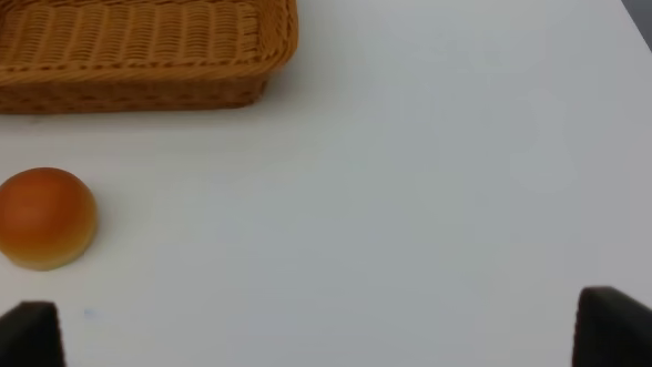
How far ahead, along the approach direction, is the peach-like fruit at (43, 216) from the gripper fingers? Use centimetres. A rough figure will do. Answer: About 28 cm along the axis.
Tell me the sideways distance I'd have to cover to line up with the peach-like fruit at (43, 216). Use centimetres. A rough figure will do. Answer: My estimate is 15 cm left.
